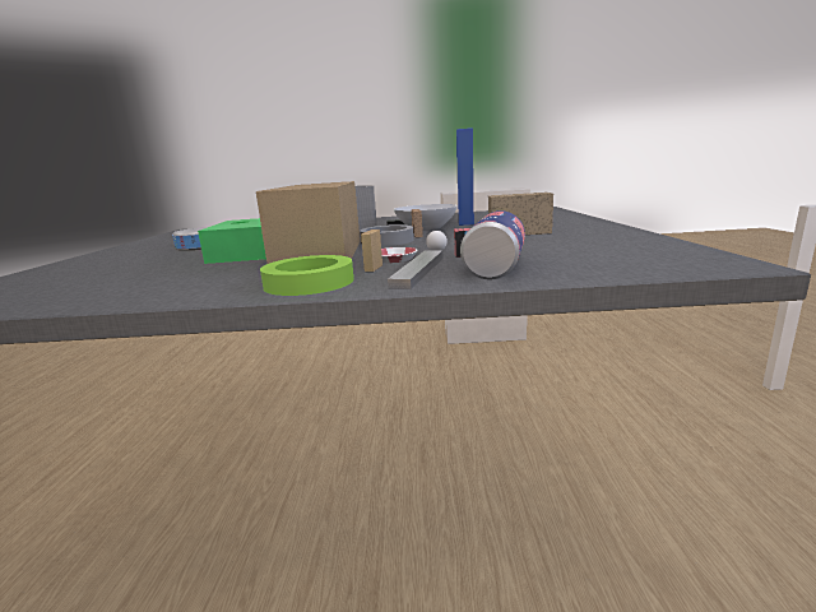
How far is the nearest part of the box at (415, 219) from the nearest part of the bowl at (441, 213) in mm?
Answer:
13
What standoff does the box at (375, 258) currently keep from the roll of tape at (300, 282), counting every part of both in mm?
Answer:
22
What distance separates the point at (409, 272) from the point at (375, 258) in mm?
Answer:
88
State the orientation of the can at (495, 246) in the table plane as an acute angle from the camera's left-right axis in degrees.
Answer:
73
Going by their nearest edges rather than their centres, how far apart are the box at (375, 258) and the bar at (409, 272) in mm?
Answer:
48
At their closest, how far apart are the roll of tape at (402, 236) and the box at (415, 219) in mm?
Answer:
8
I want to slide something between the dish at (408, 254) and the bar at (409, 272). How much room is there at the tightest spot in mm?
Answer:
11
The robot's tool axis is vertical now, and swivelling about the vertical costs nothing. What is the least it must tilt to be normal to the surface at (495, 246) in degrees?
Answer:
90
